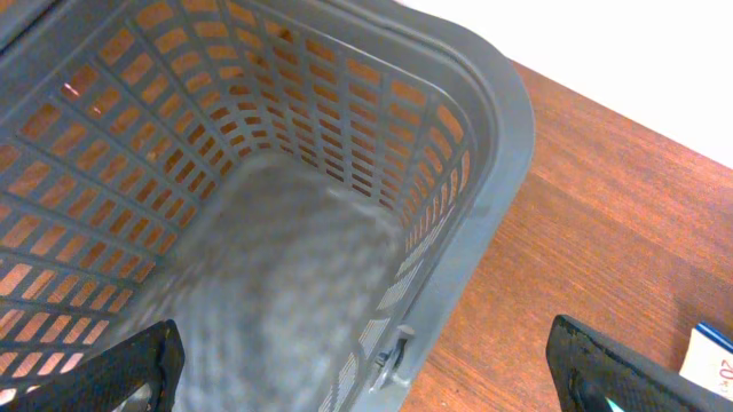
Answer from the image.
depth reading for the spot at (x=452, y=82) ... 22.1 cm
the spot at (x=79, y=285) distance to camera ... 33.1 cm
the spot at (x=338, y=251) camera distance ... 42.6 cm
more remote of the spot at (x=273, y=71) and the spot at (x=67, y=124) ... the spot at (x=273, y=71)
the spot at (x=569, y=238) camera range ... 45.1 cm
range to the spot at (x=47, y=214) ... 26.9 cm
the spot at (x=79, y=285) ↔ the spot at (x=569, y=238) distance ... 52.0 cm
